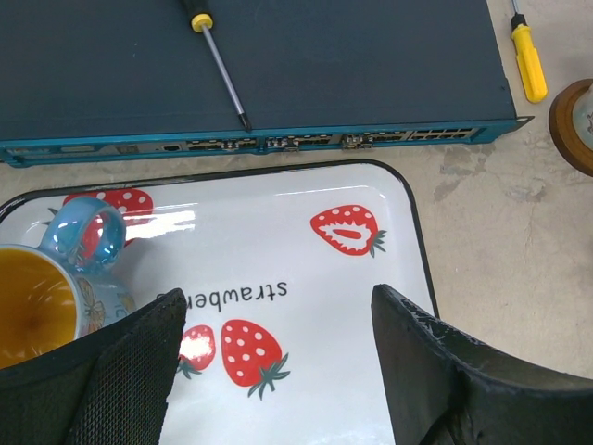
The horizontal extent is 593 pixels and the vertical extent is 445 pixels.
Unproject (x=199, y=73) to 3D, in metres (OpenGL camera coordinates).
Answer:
(-0.080, 0.123, -0.330)

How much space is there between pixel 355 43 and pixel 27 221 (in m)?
0.314

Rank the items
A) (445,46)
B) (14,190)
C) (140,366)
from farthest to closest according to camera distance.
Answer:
(445,46), (14,190), (140,366)

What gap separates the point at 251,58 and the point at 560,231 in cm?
33.2

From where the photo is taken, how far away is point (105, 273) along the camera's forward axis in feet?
0.933

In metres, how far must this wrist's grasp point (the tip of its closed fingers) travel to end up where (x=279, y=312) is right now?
0.190

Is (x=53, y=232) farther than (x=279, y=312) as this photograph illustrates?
No

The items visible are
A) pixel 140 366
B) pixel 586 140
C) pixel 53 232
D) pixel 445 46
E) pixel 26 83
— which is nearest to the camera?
pixel 140 366

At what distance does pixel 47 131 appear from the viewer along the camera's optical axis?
0.305 meters

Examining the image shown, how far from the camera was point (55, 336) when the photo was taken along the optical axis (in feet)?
0.987

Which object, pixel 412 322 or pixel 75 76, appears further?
pixel 75 76

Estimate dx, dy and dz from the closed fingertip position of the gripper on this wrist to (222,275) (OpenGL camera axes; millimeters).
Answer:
(-56, -18, -185)

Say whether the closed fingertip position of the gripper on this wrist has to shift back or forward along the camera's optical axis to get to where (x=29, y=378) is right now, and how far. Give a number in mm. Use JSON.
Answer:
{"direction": "back", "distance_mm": 78}

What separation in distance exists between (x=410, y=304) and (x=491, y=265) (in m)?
0.283

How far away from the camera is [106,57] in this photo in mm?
325

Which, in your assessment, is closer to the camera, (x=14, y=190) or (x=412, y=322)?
(x=412, y=322)

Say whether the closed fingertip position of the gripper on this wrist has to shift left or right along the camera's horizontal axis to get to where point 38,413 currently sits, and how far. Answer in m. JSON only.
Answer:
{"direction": "left", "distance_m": 0.035}

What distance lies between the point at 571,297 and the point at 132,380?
40.2cm

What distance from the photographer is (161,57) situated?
330 mm

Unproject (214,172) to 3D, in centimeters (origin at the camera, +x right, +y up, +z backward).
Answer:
(-7.1, 4.3, -34.6)

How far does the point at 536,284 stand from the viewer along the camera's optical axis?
36.5 cm

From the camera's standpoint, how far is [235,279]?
0.334 m

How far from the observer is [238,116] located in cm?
32.4

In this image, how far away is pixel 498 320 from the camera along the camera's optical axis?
35.2cm

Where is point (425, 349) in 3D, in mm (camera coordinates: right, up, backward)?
(29, -29, -89)

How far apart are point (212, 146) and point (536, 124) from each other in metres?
0.329

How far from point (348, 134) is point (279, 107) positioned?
6.4 centimetres
